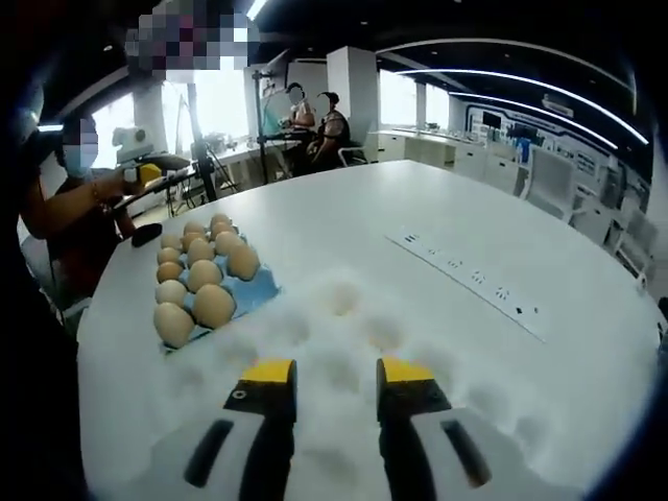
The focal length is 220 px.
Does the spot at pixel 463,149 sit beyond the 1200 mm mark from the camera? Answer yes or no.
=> Yes
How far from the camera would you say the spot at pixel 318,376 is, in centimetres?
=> 13.5 cm
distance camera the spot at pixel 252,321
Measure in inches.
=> 6.8 in
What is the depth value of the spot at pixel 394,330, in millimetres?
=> 165 mm
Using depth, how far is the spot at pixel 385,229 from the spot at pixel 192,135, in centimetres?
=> 73.7 cm
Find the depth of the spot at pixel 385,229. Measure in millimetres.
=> 365 mm
